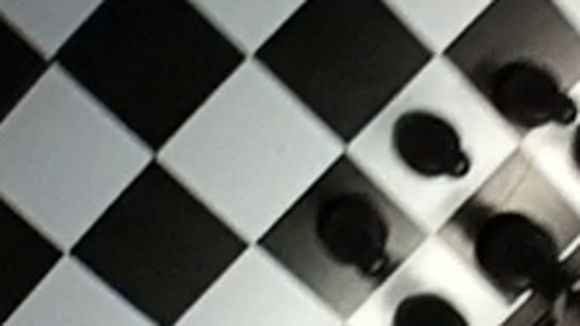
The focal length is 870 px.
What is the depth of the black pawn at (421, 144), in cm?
20.1
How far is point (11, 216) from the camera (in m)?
0.19
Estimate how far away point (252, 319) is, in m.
0.21
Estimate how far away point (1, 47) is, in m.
0.18
